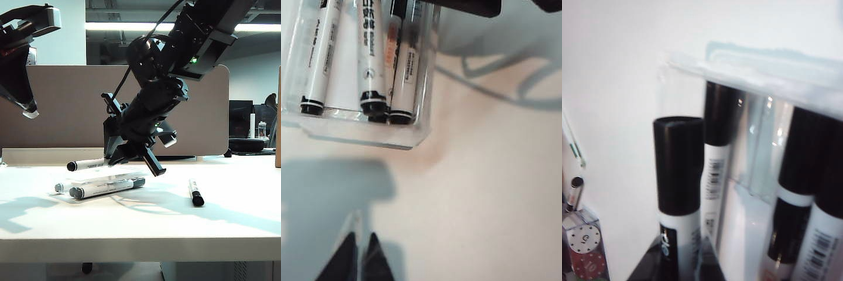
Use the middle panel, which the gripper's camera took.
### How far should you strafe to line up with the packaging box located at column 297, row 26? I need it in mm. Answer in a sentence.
Measured sideways from the fingers, the position of the packaging box located at column 297, row 26 is 67 millimetres left.

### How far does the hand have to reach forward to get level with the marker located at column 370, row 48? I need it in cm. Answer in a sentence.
Counting only the direction the gripper points, the marker located at column 370, row 48 is ahead of the jaw tips by 14.4 centimetres.

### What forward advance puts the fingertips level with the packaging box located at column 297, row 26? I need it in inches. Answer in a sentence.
Projected onto the approach axis, the distance from the fingertips to the packaging box located at column 297, row 26 comes to 7.7 inches.

